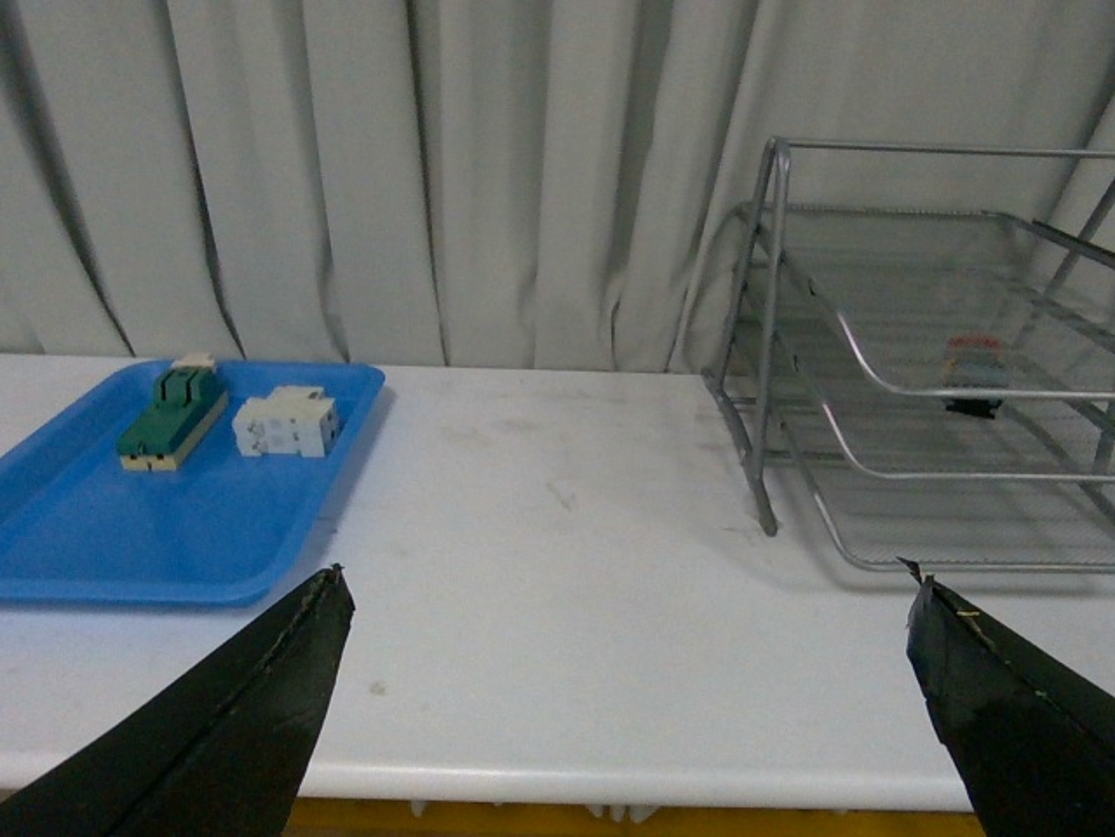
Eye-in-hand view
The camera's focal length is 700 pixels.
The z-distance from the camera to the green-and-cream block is 0.581 m.
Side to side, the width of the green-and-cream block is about 0.053 m.
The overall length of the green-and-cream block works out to 0.114 m.
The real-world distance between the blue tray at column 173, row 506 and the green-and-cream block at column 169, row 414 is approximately 0.093 m.
